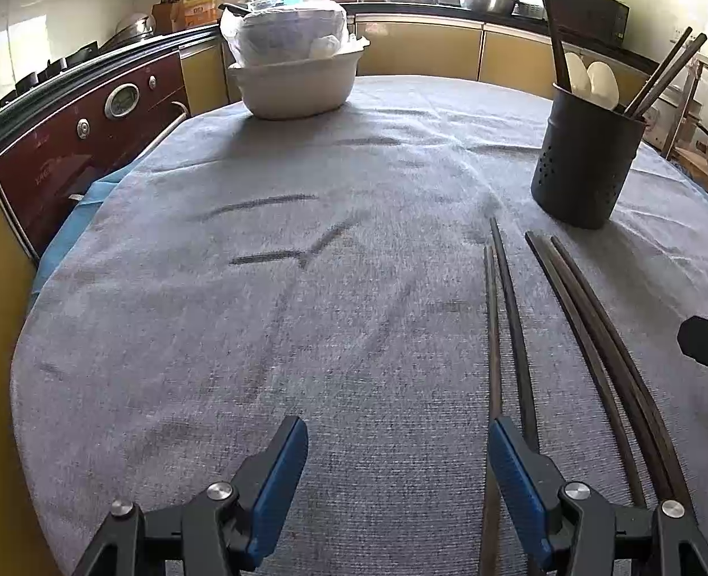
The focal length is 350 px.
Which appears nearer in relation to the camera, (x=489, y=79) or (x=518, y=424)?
(x=518, y=424)

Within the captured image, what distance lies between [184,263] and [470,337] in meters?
0.189

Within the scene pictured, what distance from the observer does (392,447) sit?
0.435ft

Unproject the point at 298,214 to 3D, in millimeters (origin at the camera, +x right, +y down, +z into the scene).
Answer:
(-41, -54, 252)

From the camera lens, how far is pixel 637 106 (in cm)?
18.2

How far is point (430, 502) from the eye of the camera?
11.5cm

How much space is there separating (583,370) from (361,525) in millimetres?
132

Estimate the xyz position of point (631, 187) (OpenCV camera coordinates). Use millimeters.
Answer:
(313, -131, 301)

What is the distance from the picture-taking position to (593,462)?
4.54 inches

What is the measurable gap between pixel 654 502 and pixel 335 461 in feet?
0.500

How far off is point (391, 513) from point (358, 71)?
1.209 meters

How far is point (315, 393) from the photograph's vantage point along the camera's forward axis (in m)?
0.152

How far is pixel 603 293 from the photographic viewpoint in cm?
18.6

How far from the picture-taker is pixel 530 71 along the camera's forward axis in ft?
3.277

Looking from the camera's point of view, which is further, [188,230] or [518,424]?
[188,230]

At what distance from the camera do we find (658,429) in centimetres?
11.7

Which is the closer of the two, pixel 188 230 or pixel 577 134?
pixel 577 134

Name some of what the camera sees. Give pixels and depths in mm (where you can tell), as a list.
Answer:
- black perforated utensil holder (587, 163): 202 mm
- round table (224, 341): 176 mm
- red stove (87, 135)
